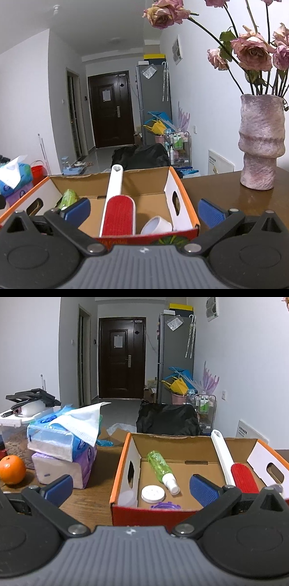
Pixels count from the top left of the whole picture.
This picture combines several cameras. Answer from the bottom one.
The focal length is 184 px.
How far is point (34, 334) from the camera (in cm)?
210.9
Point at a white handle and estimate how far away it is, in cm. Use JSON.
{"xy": [224, 457], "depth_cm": 31.8}
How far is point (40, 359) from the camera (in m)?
2.251
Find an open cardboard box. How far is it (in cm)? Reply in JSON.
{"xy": [125, 456], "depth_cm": 30.5}
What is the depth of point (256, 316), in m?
0.899
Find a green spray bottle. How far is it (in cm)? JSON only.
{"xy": [161, 467], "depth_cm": 34.9}
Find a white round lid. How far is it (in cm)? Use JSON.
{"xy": [154, 493], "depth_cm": 30.1}
